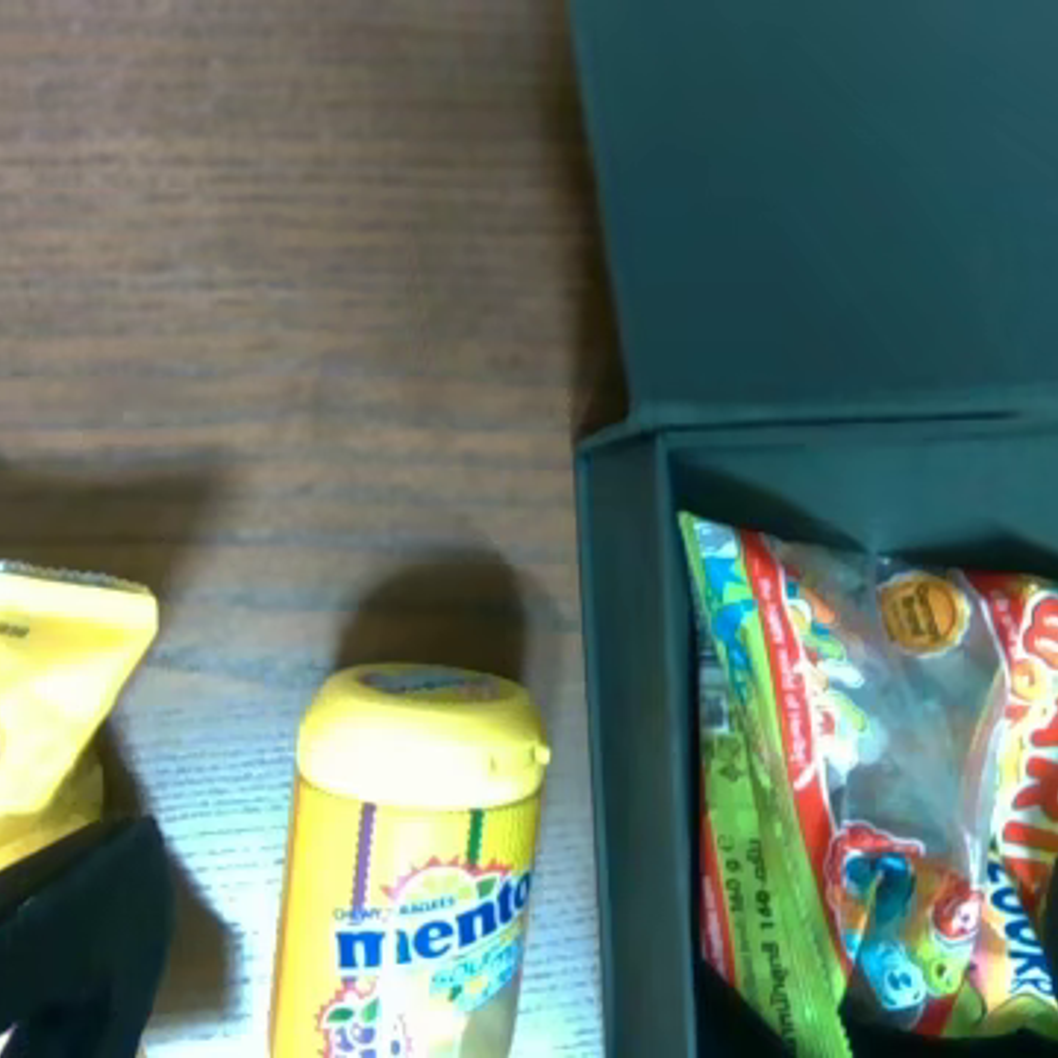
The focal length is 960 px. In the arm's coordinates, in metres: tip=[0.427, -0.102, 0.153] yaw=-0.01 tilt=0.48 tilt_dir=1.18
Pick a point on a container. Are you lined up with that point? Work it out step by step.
Container: pixel (421, 750)
Spot straight below the gripper: (483, 648)
Gap right in the image ~ -0.017 m
Gap up in the image ~ -0.013 m
Image right, in the arm's axes = (cos(yaw), sin(yaw)) = (cos(-0.01), sin(-0.01)) = (1.000, -0.010)
Image up, in the arm's axes = (-sin(yaw), cos(yaw)) = (0.010, 1.000)
Move = gap right * image right + gap up * image up = -0.017 * (1.000, -0.010) + (-0.013) * (0.010, 1.000) = (-0.017, -0.013) m
Target = tip + move = (0.427, -0.102) + (-0.017, -0.013) = (0.410, -0.115) m
Length of the move = sqrt((-0.017)**2 + (-0.013)**2) = 0.021 m
Lined up (within 0.02 m)? 0.021 >= 0.02, so no
